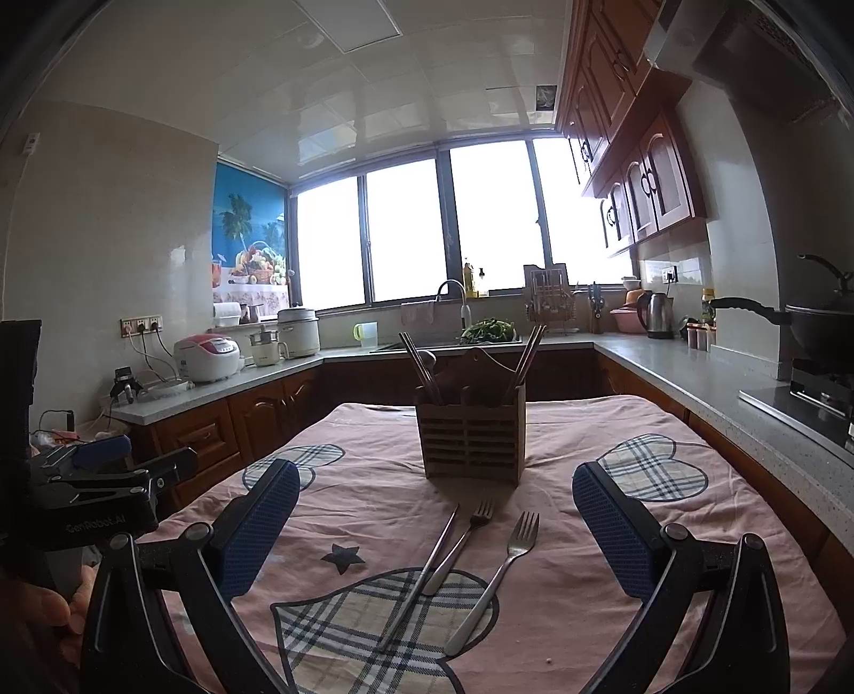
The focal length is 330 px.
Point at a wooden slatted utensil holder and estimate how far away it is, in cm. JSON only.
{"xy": [464, 439], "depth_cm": 44.1}
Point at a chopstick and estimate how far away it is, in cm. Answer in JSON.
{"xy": [422, 577], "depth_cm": 26.2}
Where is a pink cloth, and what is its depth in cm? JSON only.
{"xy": [564, 610], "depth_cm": 19.7}
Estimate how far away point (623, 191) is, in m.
1.287
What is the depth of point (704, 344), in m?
0.893
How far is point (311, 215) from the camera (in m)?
2.449
